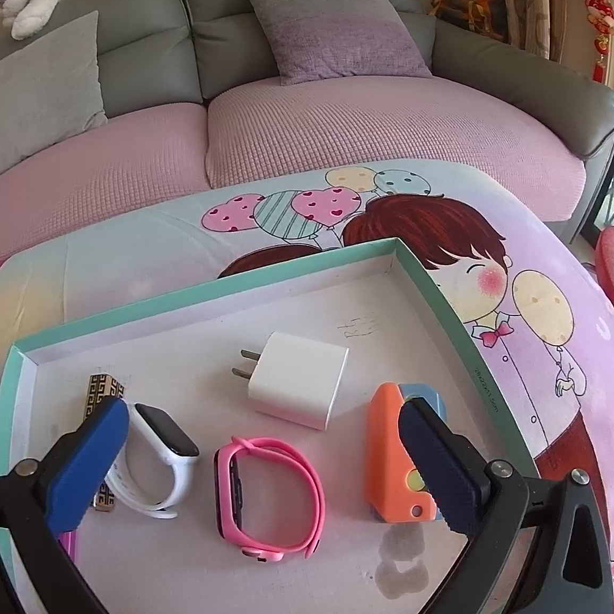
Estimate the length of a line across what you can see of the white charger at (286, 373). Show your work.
Actual span ≈ 4.3 cm
Edge pixels: (274, 415), (298, 336)
Apparent span = √((298 - 274)² + (415 - 336)²) = 83 px
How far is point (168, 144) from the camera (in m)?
0.481
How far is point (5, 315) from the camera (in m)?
0.255
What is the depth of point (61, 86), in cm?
54.8
